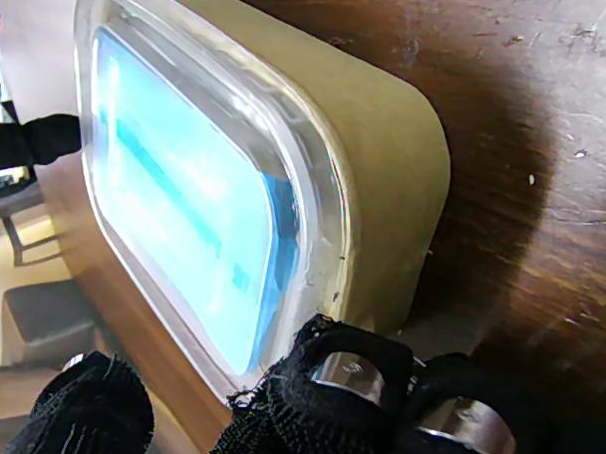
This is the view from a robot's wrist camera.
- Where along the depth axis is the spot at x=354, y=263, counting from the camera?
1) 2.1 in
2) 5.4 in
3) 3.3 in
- 2
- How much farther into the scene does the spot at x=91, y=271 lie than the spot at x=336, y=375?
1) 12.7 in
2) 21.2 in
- 2
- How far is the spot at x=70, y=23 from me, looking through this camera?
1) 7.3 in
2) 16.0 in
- 2
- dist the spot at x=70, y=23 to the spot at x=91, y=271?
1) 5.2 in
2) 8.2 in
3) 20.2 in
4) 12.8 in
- 4
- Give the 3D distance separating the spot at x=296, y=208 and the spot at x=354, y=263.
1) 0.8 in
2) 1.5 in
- 1
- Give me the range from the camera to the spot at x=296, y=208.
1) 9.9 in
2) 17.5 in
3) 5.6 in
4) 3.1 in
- 3
